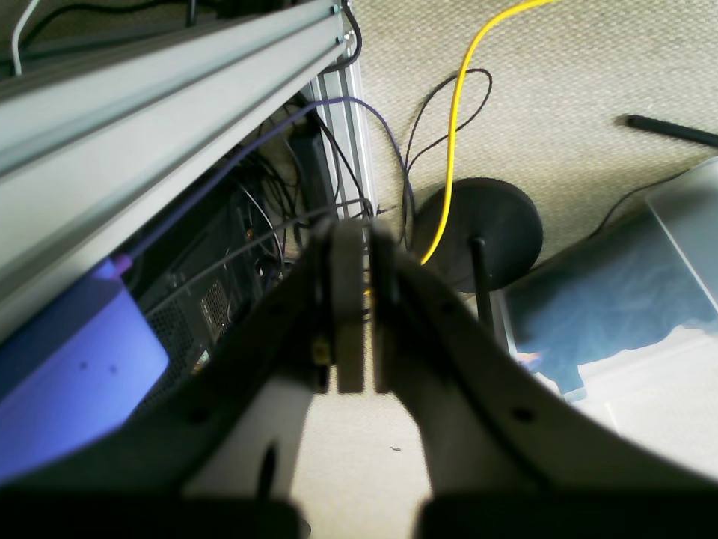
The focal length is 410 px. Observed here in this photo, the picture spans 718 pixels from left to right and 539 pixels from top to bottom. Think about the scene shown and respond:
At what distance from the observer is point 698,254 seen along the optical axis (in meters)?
0.505

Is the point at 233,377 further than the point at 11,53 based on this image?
No

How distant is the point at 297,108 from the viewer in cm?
60.6

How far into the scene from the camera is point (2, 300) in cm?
12.9

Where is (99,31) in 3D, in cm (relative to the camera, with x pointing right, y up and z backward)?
(-38.6, 35.4, -60.8)

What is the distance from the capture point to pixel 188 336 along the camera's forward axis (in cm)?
53.4

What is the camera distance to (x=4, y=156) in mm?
128

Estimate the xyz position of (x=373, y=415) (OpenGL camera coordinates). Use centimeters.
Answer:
(4.0, -39.7, -111.9)

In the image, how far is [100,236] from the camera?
0.529 ft

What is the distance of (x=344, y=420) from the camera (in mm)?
1158

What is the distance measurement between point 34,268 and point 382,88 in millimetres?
546

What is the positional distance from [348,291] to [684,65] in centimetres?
65.0

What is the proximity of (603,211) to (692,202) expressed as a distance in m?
0.115

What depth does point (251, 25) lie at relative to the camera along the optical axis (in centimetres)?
28.0

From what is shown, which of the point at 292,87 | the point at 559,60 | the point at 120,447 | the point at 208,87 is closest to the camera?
the point at 120,447

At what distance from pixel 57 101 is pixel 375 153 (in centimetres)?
54.2

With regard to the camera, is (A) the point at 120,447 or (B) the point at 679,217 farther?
(B) the point at 679,217
